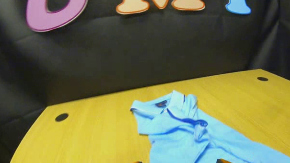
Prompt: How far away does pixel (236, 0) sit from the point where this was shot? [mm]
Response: I'd estimate 486 mm.

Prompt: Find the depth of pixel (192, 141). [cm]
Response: About 25.6 cm from the camera.

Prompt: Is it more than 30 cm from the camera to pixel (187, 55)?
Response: Yep.

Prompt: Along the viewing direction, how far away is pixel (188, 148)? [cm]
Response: 25.0 cm, roughly.

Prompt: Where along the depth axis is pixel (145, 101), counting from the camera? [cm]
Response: Maybe 48.9 cm.

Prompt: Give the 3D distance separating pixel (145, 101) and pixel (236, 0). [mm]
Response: Roughly 608 mm in a straight line.

